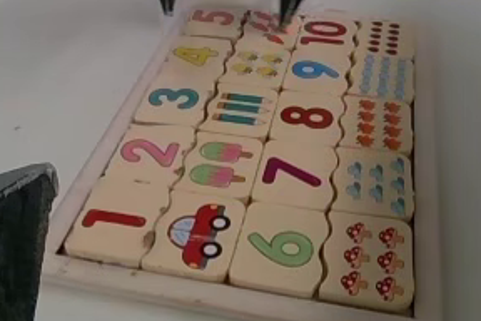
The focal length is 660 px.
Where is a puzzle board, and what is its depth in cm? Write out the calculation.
Position in the image: (256, 186)
Opposite edges: (107, 133), (436, 192)
Apparent size = √((436 − 107)² + (192 − 133)²) = 334 px
True size ≈ 12.9 cm
Distance from the camera = focal length × true size ÷ apparent size = 660 × 12.9 ÷ 334 = 25.5 cm
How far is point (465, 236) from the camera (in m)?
0.225
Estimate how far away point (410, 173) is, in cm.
24.7
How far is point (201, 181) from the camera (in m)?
0.243
